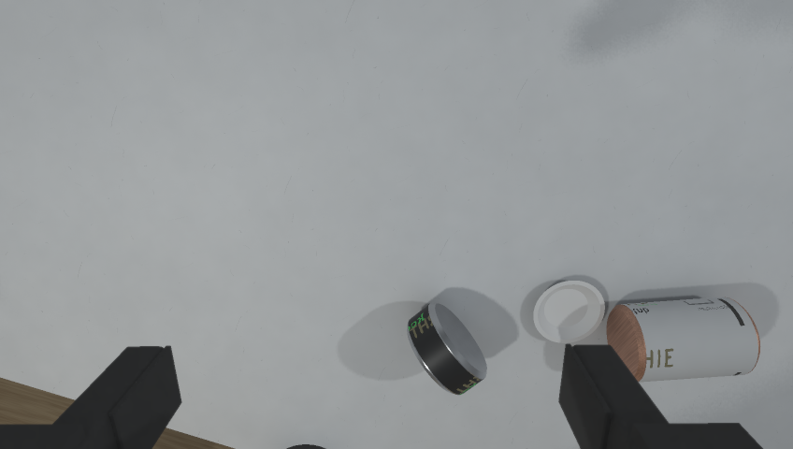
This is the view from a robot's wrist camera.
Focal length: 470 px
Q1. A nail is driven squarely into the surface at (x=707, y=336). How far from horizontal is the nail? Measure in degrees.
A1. ~54°.

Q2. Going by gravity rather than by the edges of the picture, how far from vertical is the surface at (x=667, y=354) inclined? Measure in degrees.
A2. ~75°.

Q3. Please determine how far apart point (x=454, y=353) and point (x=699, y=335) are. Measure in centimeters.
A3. ~22cm.

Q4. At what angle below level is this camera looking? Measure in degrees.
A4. ~70°.

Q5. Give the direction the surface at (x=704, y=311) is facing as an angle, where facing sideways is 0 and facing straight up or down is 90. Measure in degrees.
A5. ~14°.

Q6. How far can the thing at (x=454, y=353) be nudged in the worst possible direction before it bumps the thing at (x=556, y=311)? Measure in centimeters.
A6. ~6cm.

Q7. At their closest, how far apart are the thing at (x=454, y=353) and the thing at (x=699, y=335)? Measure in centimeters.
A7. ~13cm.

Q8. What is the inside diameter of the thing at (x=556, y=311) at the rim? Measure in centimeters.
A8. ~6cm.

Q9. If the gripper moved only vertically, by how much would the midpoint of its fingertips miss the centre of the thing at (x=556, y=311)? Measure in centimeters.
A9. ~25cm.

